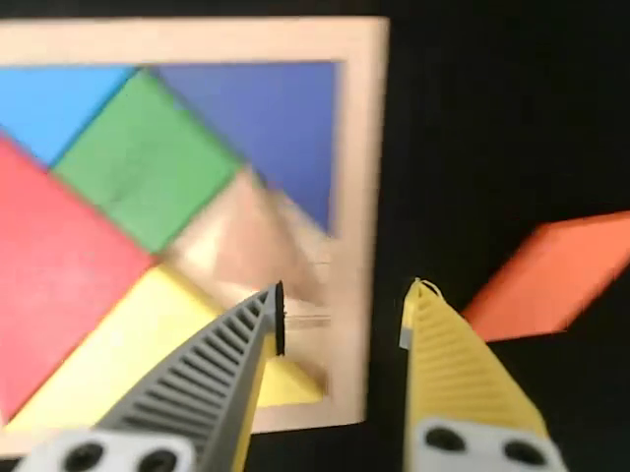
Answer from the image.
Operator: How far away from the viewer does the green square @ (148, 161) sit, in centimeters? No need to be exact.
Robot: 12 centimeters
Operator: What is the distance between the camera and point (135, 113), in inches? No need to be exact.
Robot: 5 inches
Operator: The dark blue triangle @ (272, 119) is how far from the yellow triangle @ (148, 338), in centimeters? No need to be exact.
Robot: 8 centimeters
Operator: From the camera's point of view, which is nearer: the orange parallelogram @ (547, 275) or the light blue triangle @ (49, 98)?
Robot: the light blue triangle
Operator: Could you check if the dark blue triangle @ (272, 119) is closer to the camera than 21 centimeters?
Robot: yes
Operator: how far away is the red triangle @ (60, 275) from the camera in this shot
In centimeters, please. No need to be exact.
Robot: 13 centimeters
